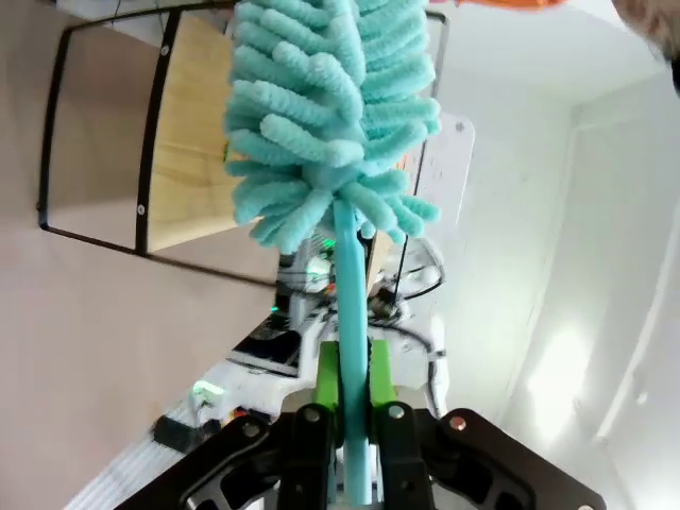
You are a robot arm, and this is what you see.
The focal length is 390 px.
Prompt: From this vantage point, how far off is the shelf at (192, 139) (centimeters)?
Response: 31.8 centimeters

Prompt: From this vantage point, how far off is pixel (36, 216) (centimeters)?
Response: 30.9 centimeters

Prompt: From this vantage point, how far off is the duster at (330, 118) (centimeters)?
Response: 10.5 centimeters

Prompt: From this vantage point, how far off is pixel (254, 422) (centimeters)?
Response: 9.7 centimeters

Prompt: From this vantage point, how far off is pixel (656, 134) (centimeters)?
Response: 175.6 centimeters

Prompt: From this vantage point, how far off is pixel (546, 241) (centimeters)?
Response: 340.8 centimeters

